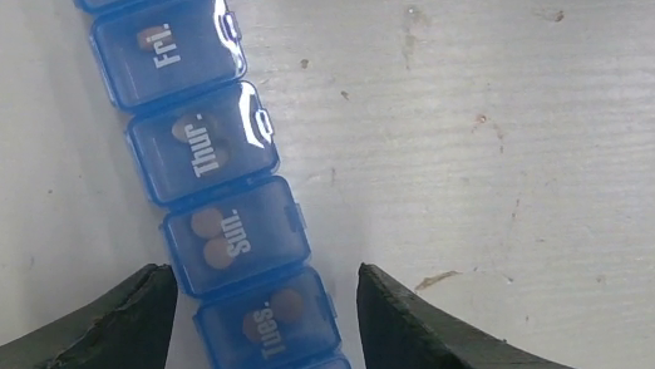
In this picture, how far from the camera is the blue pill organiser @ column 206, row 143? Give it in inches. Roughly 5.5 in.
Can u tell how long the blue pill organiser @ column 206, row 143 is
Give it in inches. Looks like 1.6 in.
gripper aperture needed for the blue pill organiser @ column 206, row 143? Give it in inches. About 1.0 in across.
